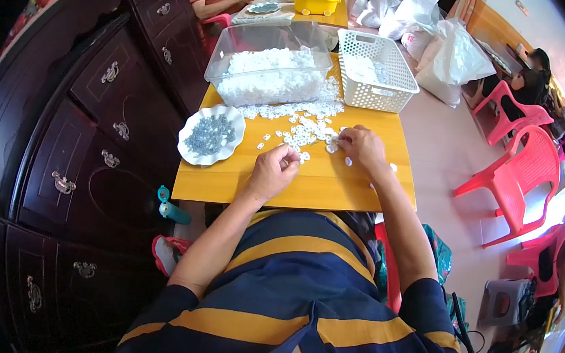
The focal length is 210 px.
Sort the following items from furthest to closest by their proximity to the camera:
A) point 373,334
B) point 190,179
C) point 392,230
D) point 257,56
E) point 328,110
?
point 257,56
point 328,110
point 190,179
point 392,230
point 373,334

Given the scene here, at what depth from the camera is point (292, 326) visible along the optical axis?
182 mm

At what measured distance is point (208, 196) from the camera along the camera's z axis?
0.460 meters

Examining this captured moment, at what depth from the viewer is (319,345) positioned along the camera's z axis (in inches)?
6.22

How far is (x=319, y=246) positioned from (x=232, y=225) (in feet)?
0.521

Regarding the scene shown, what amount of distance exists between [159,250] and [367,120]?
0.866 m

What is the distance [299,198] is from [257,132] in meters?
0.203

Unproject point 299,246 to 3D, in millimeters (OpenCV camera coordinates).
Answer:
(27, 114, 324)

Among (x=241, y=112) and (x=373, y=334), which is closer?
(x=373, y=334)

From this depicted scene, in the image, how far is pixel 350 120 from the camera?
1.711ft

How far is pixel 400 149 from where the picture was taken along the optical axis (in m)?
0.489

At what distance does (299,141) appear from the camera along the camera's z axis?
1.643 ft

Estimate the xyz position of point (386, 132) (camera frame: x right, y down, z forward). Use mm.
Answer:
(277, -120, 502)

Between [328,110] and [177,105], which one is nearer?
[328,110]

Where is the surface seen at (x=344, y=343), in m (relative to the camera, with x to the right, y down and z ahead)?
(0.064, 0.178, 0.162)

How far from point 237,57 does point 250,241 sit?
0.563 m

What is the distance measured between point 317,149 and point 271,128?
0.130 m

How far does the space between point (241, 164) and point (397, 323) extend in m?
0.445

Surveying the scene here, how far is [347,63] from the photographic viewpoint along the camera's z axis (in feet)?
2.045

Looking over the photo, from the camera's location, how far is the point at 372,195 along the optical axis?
44.2cm

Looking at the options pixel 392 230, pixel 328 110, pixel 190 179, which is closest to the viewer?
pixel 392 230

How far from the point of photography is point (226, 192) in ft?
1.504
